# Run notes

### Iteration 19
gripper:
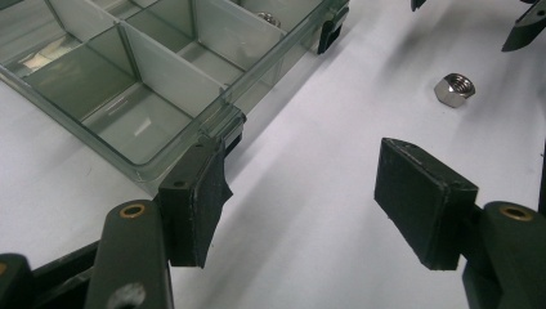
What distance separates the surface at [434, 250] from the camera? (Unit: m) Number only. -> 0.062
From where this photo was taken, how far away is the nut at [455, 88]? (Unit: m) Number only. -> 0.189
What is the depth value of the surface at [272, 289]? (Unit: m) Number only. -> 0.125
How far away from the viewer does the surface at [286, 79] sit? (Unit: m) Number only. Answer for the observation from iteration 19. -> 0.186
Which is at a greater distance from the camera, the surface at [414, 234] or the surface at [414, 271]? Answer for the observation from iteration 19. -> surface at [414, 271]

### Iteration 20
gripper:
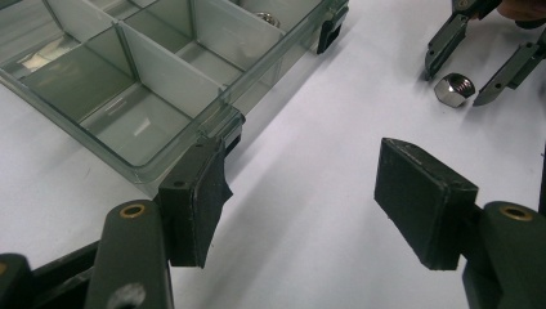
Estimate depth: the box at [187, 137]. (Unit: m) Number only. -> 0.108
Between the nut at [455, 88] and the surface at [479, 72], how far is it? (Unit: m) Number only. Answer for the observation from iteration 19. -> 0.057

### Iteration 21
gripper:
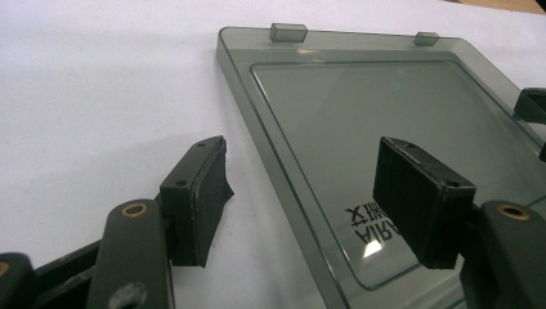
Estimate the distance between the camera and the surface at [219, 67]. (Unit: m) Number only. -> 0.137
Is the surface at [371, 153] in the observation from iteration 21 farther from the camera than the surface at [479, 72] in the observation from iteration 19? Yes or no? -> no
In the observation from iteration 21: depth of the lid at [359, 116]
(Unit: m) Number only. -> 0.153
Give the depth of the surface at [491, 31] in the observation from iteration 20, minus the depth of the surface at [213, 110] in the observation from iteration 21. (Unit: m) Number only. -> 0.125
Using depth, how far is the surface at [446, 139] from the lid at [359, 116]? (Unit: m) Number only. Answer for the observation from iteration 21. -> 0.064
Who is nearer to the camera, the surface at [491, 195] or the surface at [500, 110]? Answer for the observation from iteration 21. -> surface at [491, 195]
